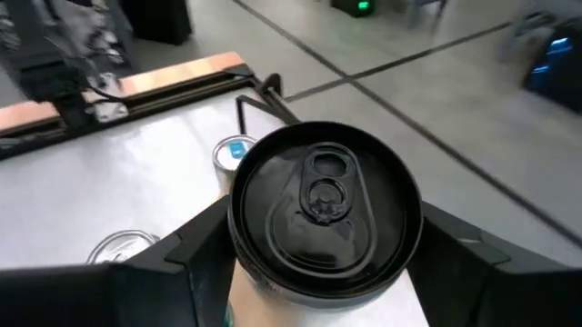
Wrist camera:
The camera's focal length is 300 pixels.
- Measure the width of the black can from the image. Reply in plain English.
- A gripper closing on the black can needs an opening of about 57 millimeters.
- The black can — depth? Reply in plain English.
- The depth of the black can is 86 millimeters.
